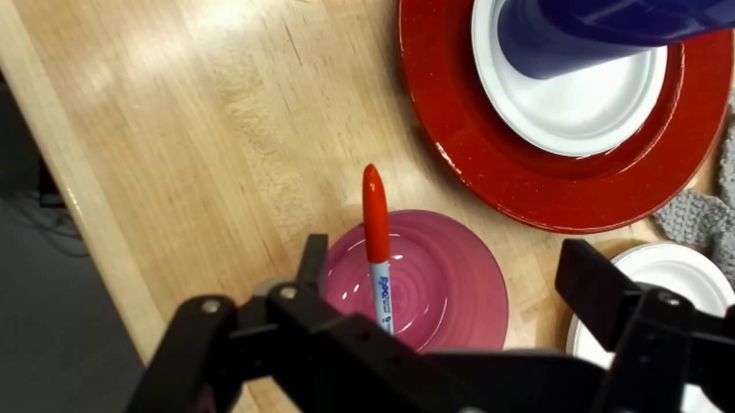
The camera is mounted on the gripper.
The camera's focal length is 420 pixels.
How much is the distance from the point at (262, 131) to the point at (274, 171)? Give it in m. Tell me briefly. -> About 0.025 meters.
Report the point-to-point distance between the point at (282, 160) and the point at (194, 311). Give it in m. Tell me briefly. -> 0.157 meters
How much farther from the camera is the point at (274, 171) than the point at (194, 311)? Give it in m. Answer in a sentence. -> The point at (274, 171) is farther by 0.146 meters.
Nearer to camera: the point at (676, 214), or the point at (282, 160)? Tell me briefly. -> the point at (282, 160)
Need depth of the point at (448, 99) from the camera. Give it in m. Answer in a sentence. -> Its depth is about 0.258 meters.
